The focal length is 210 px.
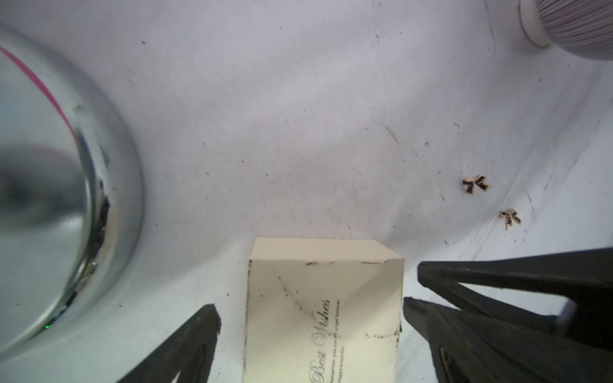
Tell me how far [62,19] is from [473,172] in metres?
0.252

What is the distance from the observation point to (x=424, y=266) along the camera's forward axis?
0.400 ft

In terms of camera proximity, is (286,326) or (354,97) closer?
(286,326)

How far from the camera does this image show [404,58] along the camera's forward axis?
14.1 cm

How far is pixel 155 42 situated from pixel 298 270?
13.0 centimetres

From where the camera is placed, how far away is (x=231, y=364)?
12.9 centimetres

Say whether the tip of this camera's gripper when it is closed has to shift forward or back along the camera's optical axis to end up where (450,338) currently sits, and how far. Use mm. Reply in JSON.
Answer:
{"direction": "back", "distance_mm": 19}

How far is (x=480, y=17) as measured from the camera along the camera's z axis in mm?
151

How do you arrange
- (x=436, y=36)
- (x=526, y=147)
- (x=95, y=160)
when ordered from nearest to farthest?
(x=95, y=160)
(x=436, y=36)
(x=526, y=147)

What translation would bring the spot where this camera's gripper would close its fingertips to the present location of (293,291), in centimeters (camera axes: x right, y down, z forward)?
(-0.9, -0.8, 0.1)

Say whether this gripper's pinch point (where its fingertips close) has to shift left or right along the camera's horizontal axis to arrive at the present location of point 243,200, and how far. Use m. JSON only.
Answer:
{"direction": "left", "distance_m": 0.041}

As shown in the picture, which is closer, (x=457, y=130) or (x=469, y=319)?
(x=469, y=319)

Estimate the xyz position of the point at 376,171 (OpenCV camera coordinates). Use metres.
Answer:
(0.042, -0.012, 0.142)

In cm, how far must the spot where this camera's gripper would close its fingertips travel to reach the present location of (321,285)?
1.1

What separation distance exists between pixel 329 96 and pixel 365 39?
41mm

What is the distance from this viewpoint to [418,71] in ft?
0.470

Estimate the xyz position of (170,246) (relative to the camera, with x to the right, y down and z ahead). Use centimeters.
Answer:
(-7.9, 2.9, 11.8)

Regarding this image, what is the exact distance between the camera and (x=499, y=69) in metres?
0.157

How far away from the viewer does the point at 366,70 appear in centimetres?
13.6

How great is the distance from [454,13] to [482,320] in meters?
0.176

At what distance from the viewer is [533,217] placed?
0.570 feet

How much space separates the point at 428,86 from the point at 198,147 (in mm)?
151

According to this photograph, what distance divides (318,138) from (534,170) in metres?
0.178

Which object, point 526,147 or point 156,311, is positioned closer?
point 156,311

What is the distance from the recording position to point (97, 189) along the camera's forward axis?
0.097 metres

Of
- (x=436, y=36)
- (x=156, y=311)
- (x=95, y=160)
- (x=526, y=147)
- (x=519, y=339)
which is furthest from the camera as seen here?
(x=526, y=147)

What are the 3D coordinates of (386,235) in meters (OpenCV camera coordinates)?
(0.050, 0.028, 0.147)
